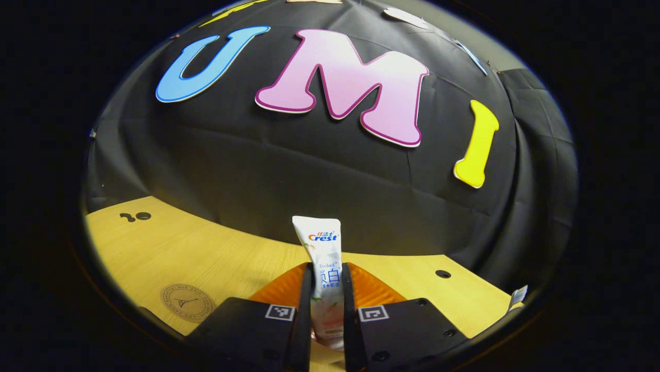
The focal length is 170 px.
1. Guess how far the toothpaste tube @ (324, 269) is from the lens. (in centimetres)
11.0
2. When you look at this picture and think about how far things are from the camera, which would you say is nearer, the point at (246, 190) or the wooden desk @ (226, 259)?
wooden desk @ (226, 259)
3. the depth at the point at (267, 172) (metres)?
0.324
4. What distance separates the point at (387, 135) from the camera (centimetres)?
31.2
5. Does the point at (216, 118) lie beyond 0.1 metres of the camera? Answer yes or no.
Yes.
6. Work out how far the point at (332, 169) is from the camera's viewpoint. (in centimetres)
32.8
